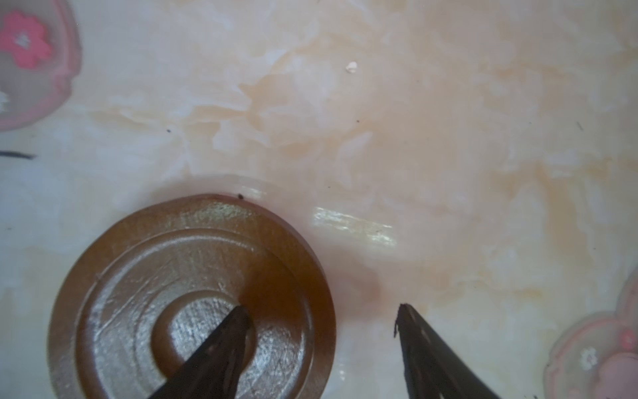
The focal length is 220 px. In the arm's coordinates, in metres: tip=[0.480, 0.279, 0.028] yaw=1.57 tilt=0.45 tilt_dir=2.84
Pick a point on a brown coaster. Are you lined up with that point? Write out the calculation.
Brown coaster: at (198, 255)
Spot straight below the gripper: (318, 310)
Offset right in the picture ≈ -0.053 m
Offset up in the picture ≈ 0.025 m
Picture right, in the arm's axes = (cos(yaw), sin(yaw)) = (cos(1.57), sin(1.57)) = (0.001, 1.000)
Picture up, in the arm's axes = (-sin(yaw), cos(yaw)) = (-1.000, 0.001)
Move = offset right × picture right + offset up × picture up = -0.053 × (0.001, 1.000) + 0.025 × (-1.000, 0.001) = (-0.025, -0.053) m
Target = tip + move = (0.480, 0.279) + (-0.025, -0.053) = (0.455, 0.226) m
Length of the move = √((-0.025)² + (-0.053)²) = 0.059 m
Lined up (within 0.02 m)? 0.059 ≥ 0.02, so no
